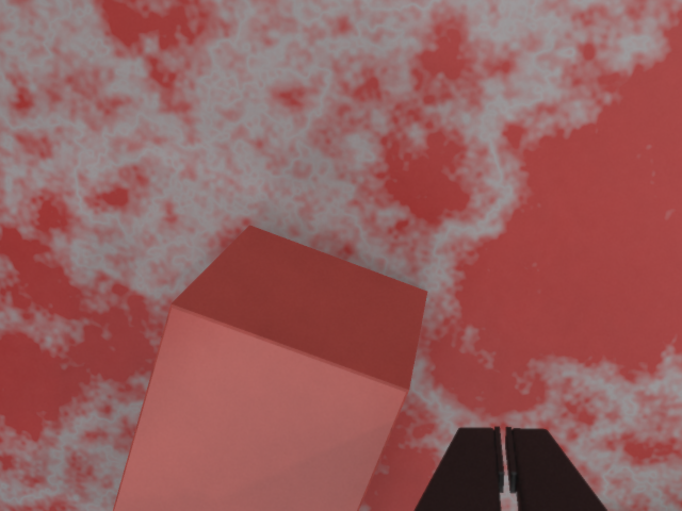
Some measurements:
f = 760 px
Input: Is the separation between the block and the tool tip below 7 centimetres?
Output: Yes.
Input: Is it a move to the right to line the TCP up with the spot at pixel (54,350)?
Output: No.
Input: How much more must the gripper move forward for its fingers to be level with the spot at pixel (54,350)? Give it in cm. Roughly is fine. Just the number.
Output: 8
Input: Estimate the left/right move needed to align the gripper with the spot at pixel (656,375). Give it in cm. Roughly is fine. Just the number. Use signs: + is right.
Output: +5
